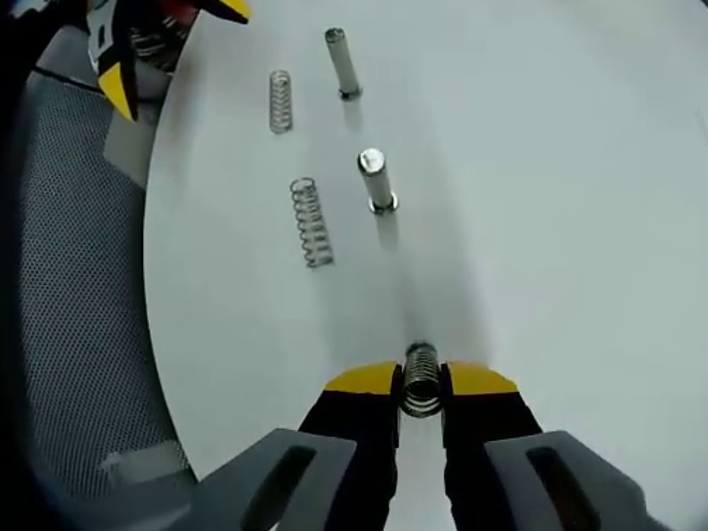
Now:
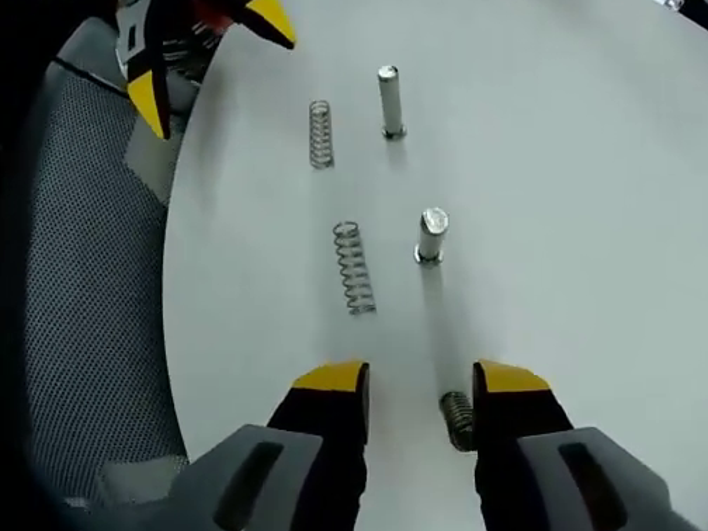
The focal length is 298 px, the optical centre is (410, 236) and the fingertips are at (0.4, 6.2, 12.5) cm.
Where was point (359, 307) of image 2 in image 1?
[316, 260]
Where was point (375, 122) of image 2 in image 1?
[332, 85]
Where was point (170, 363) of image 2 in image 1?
[153, 338]
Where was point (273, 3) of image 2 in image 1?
out of view
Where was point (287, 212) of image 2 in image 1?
[250, 177]
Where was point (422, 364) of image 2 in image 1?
[383, 314]
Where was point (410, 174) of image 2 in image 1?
[368, 132]
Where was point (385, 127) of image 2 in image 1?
[341, 88]
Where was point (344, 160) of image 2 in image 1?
[303, 123]
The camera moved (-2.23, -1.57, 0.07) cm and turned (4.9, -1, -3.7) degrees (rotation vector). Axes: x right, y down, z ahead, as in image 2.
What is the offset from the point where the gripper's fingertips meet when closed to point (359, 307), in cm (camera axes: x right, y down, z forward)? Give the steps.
In image 1: (316, 260)
Lens distortion: small
With the camera's turn undone = (316, 260) rotated by (-4.9, 1, 3.7) degrees = (319, 280)
Disparity in x = 319 − 359 = -40 px
Pixels from centre = 319 − 410 = -91 px
Depth = (focal length × move right − pixels from centre × move ahead) / disparity = (298 × (-2.23) − (-91) × 0.07) / (-40) = (-664.54 − (-6.37)) / (-40) = -658.17 / (-40) = 16.5 cm
Right of the camera ≈ -2.9 cm
Down from the camera ≈ 4.1 cm
Offset = (right, down, depth) − fingertips = (-2.9, 4.1, 16.5) − (0.4, 6.2, 12.5) = (-3.3, -2.1, 4.0) cm
Is that point where the fingertips would close? no
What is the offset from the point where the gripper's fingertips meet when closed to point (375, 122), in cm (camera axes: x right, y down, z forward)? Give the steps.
In image 1: (332, 85)
Lens distortion: too large to triangulate
Depth by eye ≈ 20.7 cm
Right of the camera ≈ -2.5 cm
Down from the camera ≈ -8.3 cm
Offset = (right, down, depth) − fingertips = (-2.5, -8.3, 20.7) − (0.4, 6.2, 12.5) = (-2.9, -14.5, 8.2) cm
Is that point where the fingertips would close? no
